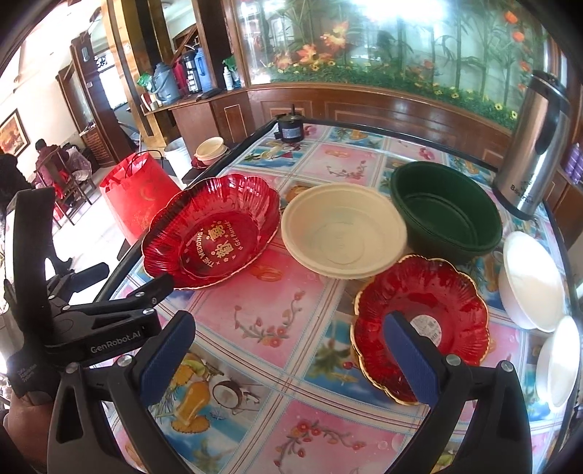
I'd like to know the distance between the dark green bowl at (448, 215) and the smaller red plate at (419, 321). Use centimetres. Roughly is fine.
19 centimeters
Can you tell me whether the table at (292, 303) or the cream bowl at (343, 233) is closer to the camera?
the table
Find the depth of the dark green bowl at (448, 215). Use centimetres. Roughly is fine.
29 centimeters
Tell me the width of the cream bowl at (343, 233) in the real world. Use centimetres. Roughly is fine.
14 centimeters
